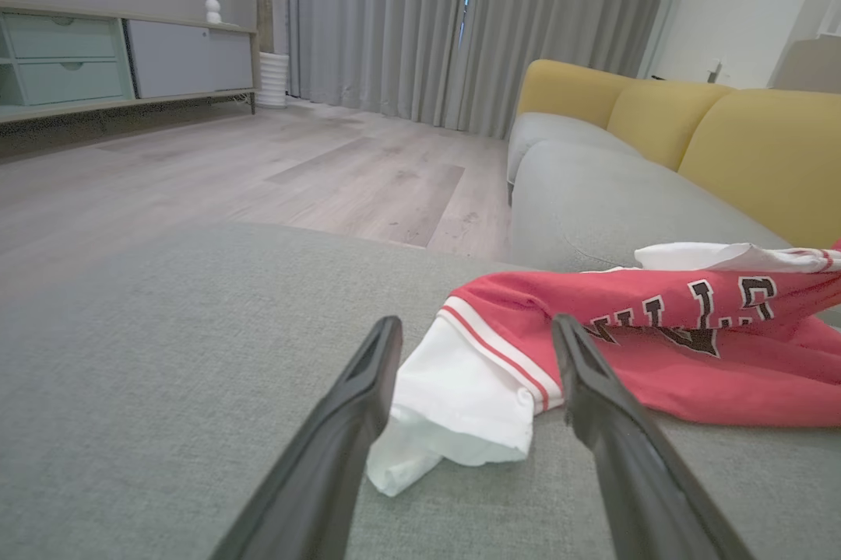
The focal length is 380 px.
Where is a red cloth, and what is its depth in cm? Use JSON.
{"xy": [774, 372], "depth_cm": 25.3}
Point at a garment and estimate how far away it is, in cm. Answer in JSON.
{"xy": [715, 343], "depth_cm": 27.2}
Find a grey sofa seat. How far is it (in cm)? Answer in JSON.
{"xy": [158, 368], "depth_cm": 20.1}
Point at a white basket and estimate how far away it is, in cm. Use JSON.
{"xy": [272, 98], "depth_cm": 269.4}
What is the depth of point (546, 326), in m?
0.25
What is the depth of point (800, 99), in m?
0.97
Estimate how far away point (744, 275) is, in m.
0.24
